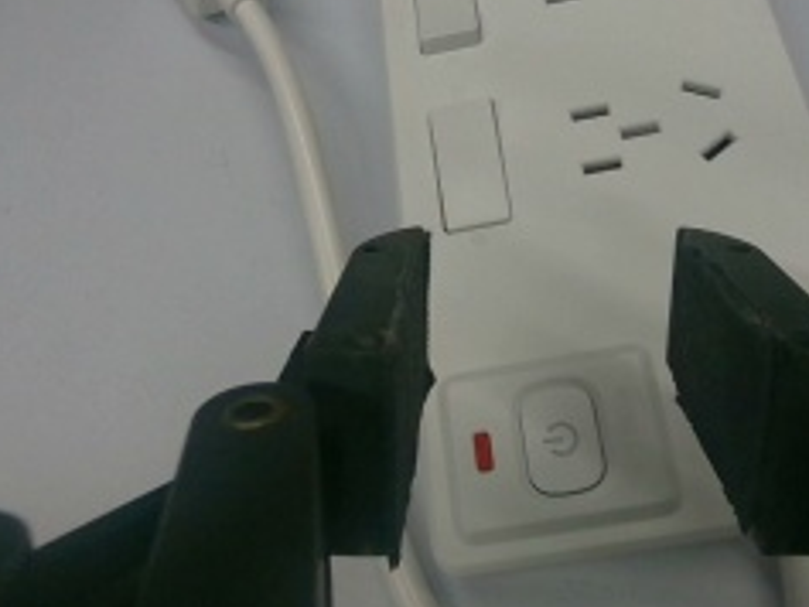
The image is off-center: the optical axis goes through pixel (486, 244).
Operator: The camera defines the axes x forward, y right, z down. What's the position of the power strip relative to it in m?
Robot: (0.147, 0.026, -0.016)
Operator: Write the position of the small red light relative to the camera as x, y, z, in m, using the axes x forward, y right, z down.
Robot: (0.128, -0.001, 0.035)
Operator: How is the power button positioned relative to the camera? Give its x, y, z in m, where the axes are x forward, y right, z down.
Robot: (0.126, 0.014, 0.034)
